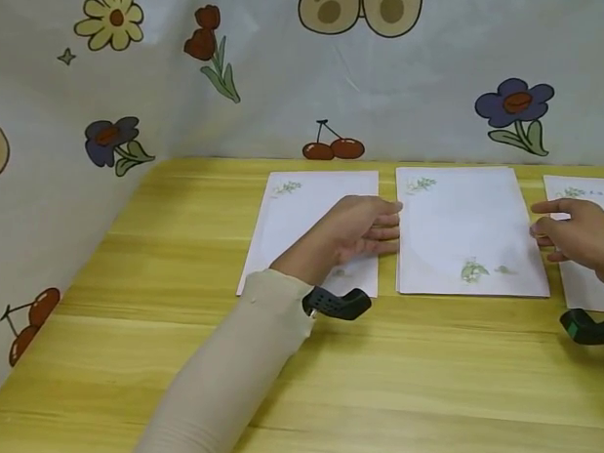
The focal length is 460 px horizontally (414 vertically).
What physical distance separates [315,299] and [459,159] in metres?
0.369

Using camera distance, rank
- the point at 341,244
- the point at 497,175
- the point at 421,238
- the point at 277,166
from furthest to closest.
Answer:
the point at 277,166 → the point at 497,175 → the point at 421,238 → the point at 341,244

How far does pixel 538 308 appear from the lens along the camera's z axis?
19.32 inches

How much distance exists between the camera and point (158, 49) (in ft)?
1.849

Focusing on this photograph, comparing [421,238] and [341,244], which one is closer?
[341,244]

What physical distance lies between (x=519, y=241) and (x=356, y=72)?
32.1cm

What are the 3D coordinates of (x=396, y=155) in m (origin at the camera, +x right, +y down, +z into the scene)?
(0.147, -0.122, 0.693)

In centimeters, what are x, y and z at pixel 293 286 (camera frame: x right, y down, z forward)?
(-0.7, 6.4, 44.6)

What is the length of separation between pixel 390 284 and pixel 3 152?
424 millimetres

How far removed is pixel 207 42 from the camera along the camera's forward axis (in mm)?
634

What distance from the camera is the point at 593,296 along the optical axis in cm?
48.5

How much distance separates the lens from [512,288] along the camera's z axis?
1.668 ft

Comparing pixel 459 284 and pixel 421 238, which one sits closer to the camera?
pixel 459 284

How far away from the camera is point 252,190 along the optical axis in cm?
70.2

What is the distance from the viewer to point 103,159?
2.139 feet

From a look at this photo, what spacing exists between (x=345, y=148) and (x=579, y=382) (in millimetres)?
455

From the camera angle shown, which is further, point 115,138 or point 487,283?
point 115,138

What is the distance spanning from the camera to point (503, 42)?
0.508 metres

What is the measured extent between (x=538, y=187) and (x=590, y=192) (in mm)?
70

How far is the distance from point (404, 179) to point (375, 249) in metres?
0.169

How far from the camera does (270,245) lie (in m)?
0.612

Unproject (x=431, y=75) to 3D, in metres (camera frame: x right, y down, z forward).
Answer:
(0.168, -0.218, 0.572)

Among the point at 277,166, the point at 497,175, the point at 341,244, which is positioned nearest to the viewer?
the point at 341,244
